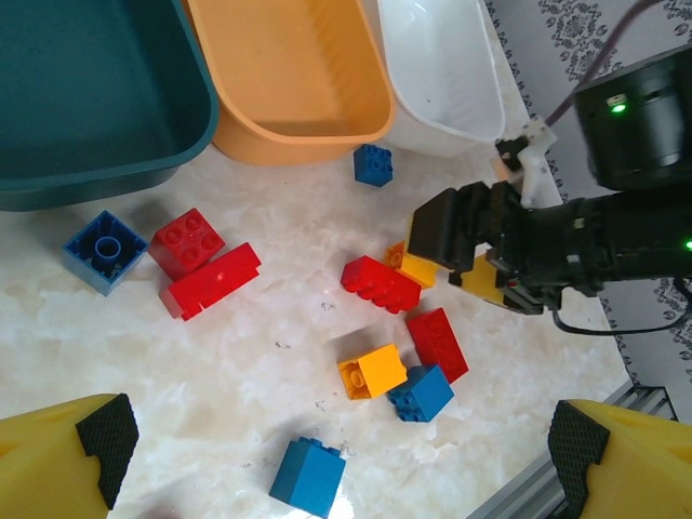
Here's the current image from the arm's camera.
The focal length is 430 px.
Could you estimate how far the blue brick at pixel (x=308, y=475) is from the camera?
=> Roughly 10.9 inches from the viewpoint.
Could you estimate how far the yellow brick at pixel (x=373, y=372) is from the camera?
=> Roughly 12.8 inches from the viewpoint.
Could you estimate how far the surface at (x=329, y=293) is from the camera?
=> Roughly 14.2 inches from the viewpoint.
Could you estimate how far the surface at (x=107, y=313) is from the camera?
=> Roughly 10.6 inches from the viewpoint.
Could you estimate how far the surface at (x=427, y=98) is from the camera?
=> Roughly 19.7 inches from the viewpoint.
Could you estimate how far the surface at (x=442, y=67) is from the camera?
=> Roughly 20.7 inches from the viewpoint.
